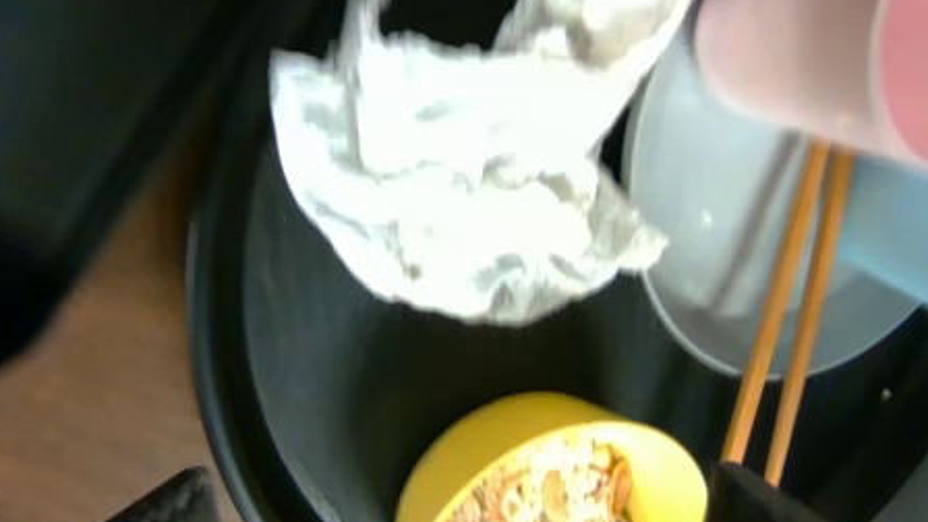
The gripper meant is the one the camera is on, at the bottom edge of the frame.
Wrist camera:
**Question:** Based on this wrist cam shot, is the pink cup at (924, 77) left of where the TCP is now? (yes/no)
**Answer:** no

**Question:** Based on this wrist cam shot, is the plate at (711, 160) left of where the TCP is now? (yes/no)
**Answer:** no

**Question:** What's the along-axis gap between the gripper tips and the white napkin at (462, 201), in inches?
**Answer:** 4.9 in

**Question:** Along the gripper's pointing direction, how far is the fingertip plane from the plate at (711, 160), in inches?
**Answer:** 7.0 in

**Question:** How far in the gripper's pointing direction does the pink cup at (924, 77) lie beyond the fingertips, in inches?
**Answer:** 5.0 in

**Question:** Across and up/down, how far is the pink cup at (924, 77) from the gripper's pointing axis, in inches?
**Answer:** right by 5.3 in, up by 1.4 in

